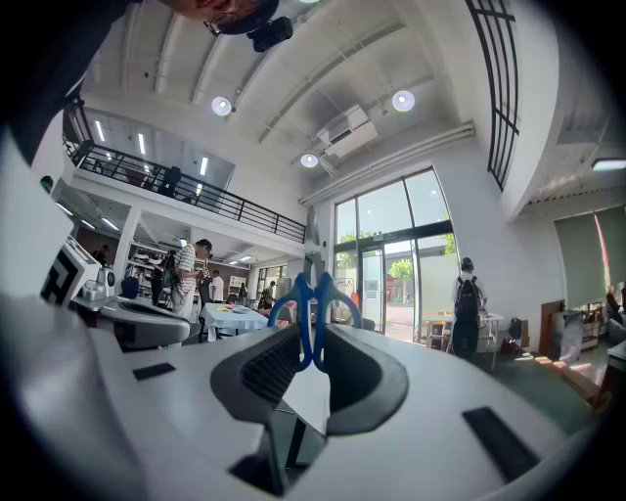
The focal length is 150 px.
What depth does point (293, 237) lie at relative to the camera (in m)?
5.53

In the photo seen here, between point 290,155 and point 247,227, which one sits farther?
point 290,155

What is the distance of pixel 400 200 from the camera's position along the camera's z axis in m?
3.84

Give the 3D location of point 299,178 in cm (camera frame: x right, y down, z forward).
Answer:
(-68.2, -318.2, 605.2)

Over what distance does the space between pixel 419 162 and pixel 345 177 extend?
2.37 metres

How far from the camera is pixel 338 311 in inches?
177.66

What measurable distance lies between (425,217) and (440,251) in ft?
3.18

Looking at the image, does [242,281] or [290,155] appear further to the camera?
[242,281]

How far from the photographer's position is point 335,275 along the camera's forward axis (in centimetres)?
485.2

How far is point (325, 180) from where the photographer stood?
5.67m

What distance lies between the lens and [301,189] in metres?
6.11

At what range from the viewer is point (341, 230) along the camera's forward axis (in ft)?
16.85

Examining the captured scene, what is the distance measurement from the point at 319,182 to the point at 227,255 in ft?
17.77

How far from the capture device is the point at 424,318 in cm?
274.3

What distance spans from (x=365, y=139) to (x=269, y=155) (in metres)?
3.75

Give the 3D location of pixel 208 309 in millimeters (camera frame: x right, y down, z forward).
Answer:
(-1397, 774, 1603)

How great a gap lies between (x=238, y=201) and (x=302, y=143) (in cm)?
311.1

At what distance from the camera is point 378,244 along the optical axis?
4.05 metres

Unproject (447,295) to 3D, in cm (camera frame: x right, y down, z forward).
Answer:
(291.9, 97.8, 251.6)

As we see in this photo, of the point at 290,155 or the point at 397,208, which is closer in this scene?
the point at 397,208

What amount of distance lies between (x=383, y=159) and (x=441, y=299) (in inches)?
160.65
